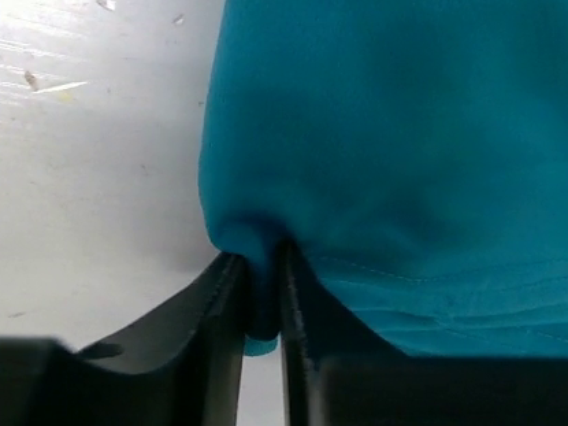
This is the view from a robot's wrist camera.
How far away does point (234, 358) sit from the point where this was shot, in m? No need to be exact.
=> approx. 0.12m
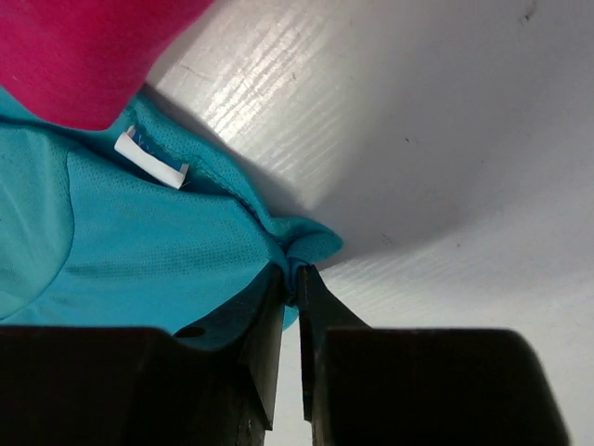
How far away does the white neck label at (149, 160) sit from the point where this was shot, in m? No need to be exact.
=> approx. 0.13m
